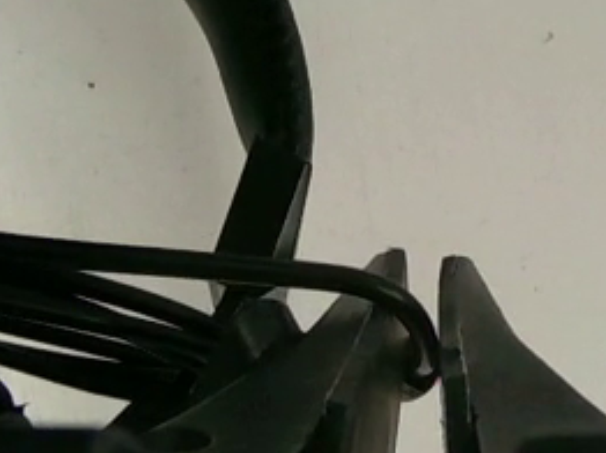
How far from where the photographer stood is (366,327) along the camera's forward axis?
0.111 metres

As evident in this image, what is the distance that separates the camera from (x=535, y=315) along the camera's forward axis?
500mm

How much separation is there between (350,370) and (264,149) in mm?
62

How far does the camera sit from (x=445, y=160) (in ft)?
1.577

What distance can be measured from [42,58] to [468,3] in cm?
23.0

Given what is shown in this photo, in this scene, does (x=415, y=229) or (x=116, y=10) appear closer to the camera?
(x=116, y=10)

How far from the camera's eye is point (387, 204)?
0.462 metres

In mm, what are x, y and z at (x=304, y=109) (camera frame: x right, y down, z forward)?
(1, -20, 154)

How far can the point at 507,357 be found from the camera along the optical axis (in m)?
0.098

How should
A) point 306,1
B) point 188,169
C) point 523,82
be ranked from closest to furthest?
point 188,169, point 306,1, point 523,82

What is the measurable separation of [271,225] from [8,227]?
0.853 ft

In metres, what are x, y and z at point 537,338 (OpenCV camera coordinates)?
(0.132, 0.063, 0.500)

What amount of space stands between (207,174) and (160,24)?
7.0 cm

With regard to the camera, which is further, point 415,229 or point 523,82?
point 523,82

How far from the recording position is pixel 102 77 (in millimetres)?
403

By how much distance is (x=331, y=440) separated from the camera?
0.079m

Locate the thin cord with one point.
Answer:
[299,276]

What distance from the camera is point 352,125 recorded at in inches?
17.96
